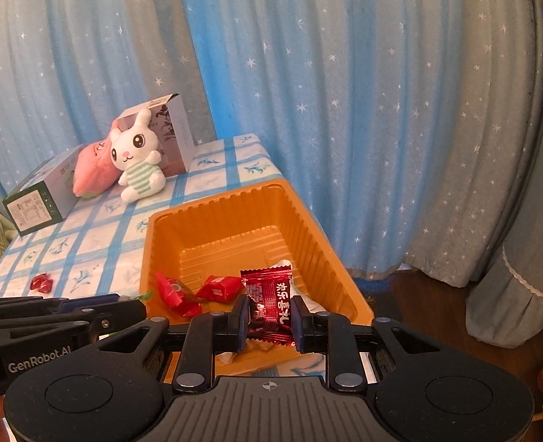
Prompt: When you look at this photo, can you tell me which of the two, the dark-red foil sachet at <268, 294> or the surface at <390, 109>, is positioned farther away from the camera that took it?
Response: the surface at <390, 109>

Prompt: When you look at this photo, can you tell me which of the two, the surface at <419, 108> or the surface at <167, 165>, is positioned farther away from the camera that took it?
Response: the surface at <419, 108>

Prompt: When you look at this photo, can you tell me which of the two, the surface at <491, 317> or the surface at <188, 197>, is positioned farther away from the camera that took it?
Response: the surface at <491, 317>

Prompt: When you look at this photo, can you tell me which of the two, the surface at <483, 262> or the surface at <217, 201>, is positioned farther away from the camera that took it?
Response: the surface at <483, 262>

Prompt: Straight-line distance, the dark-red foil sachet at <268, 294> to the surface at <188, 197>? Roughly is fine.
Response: 17 inches

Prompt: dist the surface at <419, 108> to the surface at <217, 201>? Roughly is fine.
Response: 28 inches

